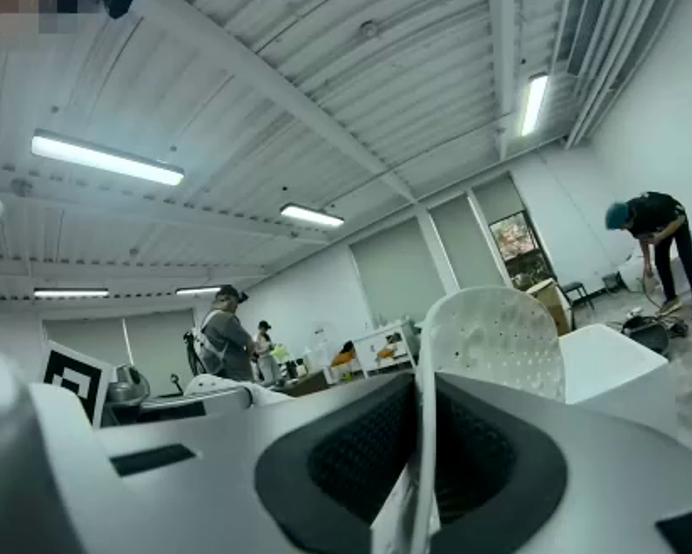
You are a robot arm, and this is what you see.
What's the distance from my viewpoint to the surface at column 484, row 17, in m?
1.17m.
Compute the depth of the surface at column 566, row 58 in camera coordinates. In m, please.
1.45m.
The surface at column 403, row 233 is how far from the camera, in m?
4.62m.
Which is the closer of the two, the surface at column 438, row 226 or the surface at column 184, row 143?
The surface at column 184, row 143.
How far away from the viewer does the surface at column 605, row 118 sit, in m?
1.97m.
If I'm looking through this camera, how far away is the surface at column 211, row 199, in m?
2.94m.
